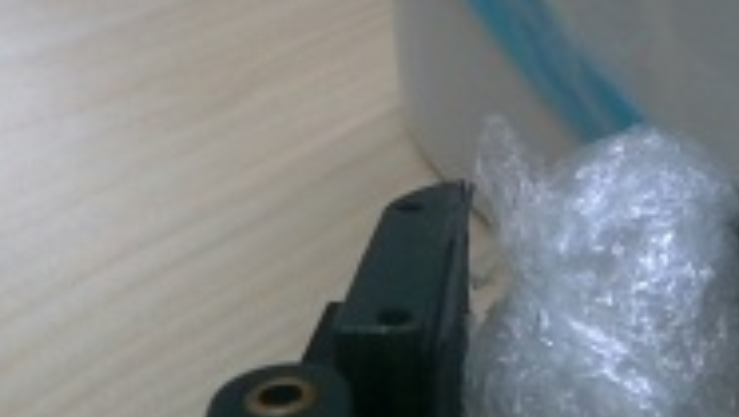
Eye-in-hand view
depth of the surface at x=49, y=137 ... 13 inches
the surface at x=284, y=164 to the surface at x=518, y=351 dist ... 9 inches
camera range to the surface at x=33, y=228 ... 11 inches
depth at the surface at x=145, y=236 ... 11 inches
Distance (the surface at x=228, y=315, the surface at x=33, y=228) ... 3 inches
